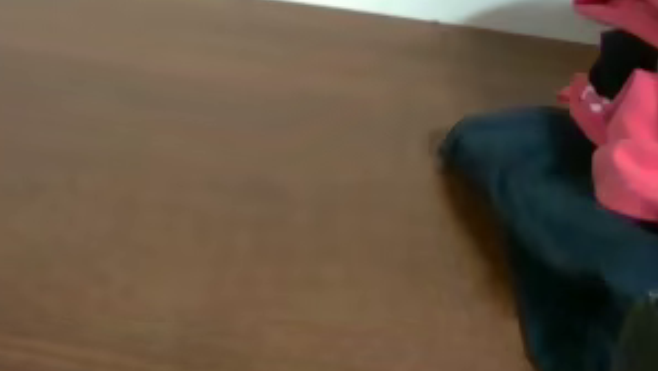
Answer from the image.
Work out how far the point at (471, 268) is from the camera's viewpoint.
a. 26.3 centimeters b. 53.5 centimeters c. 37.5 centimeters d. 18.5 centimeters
c
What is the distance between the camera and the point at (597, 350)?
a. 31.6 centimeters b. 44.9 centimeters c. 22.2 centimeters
a
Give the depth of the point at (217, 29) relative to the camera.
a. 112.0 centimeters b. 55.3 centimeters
b
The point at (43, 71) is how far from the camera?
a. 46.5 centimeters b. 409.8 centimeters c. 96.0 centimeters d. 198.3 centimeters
a
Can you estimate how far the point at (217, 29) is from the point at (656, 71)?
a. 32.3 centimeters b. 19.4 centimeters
a
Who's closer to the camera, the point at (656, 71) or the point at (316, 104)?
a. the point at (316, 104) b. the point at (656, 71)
b
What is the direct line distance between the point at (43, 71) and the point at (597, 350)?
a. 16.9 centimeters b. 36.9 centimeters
b
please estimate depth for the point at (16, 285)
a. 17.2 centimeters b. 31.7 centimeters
b
